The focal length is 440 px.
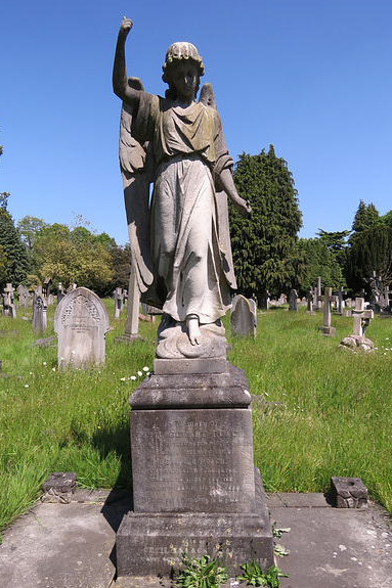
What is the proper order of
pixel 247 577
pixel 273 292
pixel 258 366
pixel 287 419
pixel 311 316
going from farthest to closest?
pixel 273 292, pixel 311 316, pixel 258 366, pixel 287 419, pixel 247 577

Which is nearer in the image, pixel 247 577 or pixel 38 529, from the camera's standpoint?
pixel 247 577

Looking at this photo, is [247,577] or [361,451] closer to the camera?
[247,577]

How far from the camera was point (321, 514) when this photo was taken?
3080 mm

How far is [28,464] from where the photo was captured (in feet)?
12.0

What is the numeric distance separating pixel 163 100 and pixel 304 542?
10.1ft

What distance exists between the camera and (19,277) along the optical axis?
48737 millimetres

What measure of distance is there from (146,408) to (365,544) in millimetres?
1597

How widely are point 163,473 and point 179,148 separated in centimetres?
206

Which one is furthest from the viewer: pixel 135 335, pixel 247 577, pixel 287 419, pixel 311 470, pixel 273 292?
pixel 273 292

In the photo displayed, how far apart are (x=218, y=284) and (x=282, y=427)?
79.0 inches

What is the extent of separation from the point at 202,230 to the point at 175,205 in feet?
0.89

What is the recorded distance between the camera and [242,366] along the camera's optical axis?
701cm

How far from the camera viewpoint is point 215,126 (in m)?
3.06

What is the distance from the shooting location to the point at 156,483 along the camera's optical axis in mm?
2625

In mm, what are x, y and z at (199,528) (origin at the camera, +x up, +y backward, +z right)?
(-1338, -2493, 17)

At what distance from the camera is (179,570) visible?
2441 mm

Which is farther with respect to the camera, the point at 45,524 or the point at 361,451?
the point at 361,451

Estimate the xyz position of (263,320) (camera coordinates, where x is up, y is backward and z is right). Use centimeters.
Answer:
(-117, -1926, 296)

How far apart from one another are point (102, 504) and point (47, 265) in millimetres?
43309

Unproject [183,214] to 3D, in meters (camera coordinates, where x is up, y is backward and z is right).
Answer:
(0.52, -2.85, -0.08)

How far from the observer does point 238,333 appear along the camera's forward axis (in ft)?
39.0

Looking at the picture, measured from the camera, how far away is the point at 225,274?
3.13m
